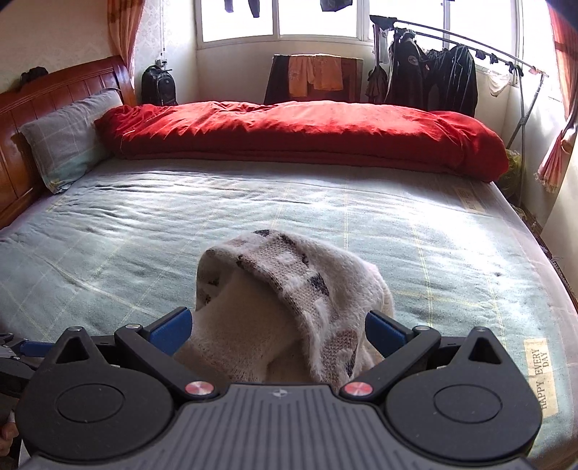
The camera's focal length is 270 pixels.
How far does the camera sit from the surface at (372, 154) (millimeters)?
Looks like 805 millimeters.
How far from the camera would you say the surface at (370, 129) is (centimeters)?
Roughly 78.5 centimeters from the viewpoint.
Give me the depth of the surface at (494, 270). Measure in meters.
That's 0.441 meters.
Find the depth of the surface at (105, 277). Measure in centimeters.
The depth is 46.1 centimeters.
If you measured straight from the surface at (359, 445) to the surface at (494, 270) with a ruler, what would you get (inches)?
Roughly 23.6 inches in a straight line.
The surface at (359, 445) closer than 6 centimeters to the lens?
yes
